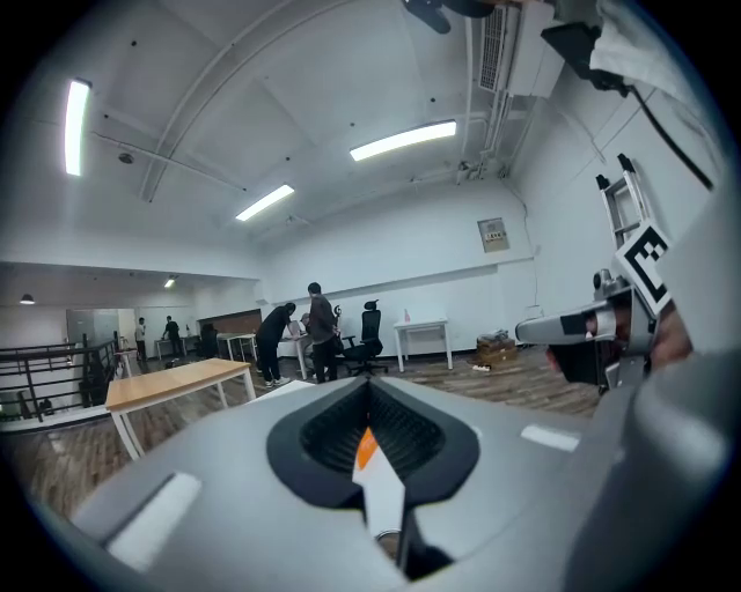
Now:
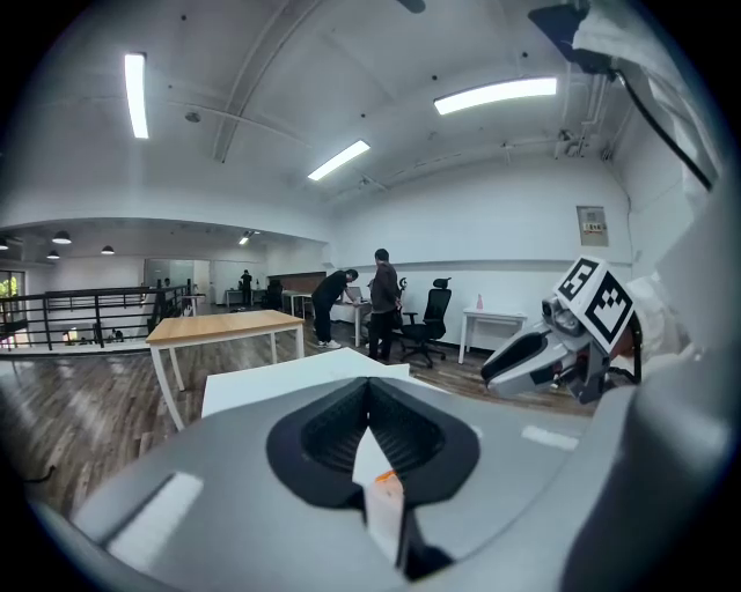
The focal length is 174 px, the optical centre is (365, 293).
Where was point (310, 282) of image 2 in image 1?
[245, 322]
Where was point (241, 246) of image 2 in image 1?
[166, 290]
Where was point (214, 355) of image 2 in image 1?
[163, 415]
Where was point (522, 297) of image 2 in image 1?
[441, 305]
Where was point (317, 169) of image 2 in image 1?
[245, 210]
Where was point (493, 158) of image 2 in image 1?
[404, 192]
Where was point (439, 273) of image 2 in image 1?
[368, 296]
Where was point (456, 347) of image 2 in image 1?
[395, 358]
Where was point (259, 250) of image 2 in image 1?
[186, 292]
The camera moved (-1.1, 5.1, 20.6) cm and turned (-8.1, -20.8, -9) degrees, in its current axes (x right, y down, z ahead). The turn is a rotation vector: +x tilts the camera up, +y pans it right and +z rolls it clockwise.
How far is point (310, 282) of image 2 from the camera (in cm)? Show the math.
In image 1: (245, 322)
Lens distortion: too large to triangulate
Depth by eye ≈ 449.3 cm
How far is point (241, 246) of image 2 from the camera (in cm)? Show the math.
In image 1: (166, 290)
Lens distortion: too large to triangulate
Depth by eye ≈ 432.2 cm
